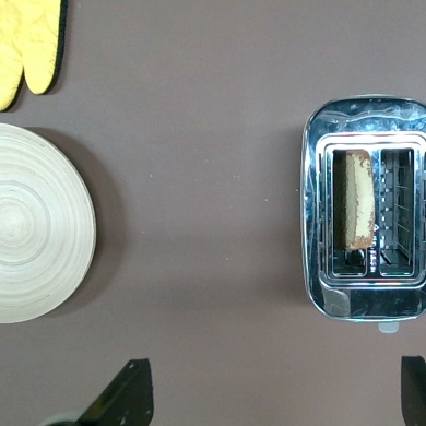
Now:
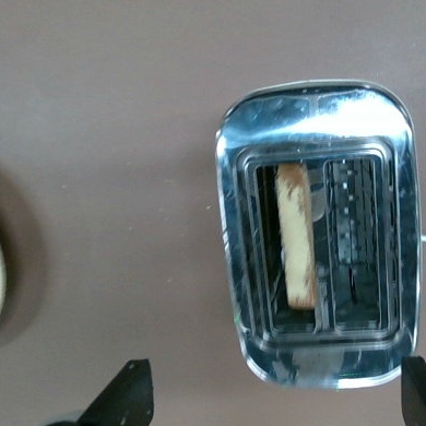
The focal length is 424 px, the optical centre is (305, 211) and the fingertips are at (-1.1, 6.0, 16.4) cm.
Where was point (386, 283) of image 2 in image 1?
[419, 239]
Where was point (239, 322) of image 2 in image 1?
[308, 265]
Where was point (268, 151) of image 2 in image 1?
[342, 139]
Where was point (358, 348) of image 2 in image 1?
[396, 289]
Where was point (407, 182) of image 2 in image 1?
out of view
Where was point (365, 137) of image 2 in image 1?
[410, 134]
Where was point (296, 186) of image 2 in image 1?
[366, 159]
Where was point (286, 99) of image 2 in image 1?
[358, 105]
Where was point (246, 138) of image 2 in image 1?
[327, 129]
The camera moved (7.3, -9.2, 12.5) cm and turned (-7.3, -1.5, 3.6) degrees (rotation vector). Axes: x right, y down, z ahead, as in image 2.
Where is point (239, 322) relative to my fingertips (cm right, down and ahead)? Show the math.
In image 1: (308, 265)
Lens distortion: small
Corrected for the turn = (308, 265) rotated by (7.3, 1.5, -3.6) degrees = (321, 210)
Parallax in y = 210 - 322 = -112 px
Pixels from centre = 210 - 211 = -1 px
Depth = (focal length * move down - pixels from centre * move ahead) / parallax = (424 * (-9.2) - (-1) * 12.5) / (-112) = (-3900.8 - (-12.5)) / (-112) = -3888.3 / (-112) = 34.7 cm
Right of the camera = (x - centre x) * depth / focal length = (239 - 305) * 34.7 / 424 = -5.4 cm
Down from the camera = (y - centre y) * depth / focal length = (322 - 211) * 34.7 / 424 = 9.1 cm
Offset = (right, down, depth) - fingertips = (-5.4, 9.1, 34.7) - (-1.1, 6.0, 16.4) = (-4.3, 3.1, 18.3) cm
Would closing now pinch that exact spot? no
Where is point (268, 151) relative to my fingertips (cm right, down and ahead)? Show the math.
In image 1: (342, 139)
Lens distortion: small
Corrected for the turn = (342, 139) rotated by (7.3, 1.5, -3.6) degrees = (348, 79)
Parallax in x = 348 - 268 = 80 px
Pixels from centre = 348 - 305 = 43 px
Depth = (focal length * move right - pixels from centre * move ahead) / parallax = (424 * 7.3 - 43 * 12.5) / 80 = (3095.2 - 537.5) / 80 = 2557.7 / 80 = 32.0 cm
Right of the camera = (x - centre x) * depth / focal length = (268 - 305) * 32.0 / 424 = -2.8 cm
Down from the camera = (y - centre y) * depth / focal length = (151 - 211) * 32.0 / 424 = -4.5 cm
Offset = (right, down, depth) - fingertips = (-2.8, -4.5, 32.0) - (-1.1, 6.0, 16.4) = (-1.7, -10.5, 15.6) cm
Would closing now pinch that exact spot? no
